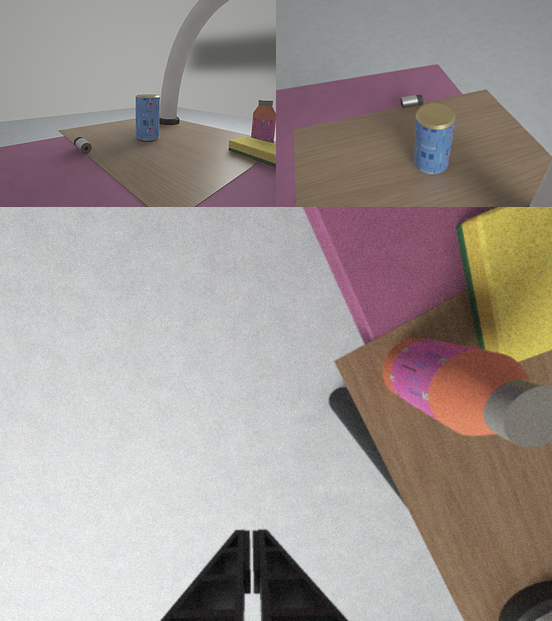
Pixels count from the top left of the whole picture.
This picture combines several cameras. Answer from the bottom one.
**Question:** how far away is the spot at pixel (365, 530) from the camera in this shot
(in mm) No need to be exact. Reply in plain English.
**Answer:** It's about 1256 millimetres away.

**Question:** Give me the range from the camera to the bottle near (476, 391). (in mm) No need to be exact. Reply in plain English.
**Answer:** The bottle near (476, 391) sits about 169 millimetres away.

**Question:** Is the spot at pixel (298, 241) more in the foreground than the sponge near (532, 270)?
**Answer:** no

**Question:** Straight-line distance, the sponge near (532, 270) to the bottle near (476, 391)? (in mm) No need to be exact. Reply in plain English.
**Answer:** I'd say 119 millimetres.

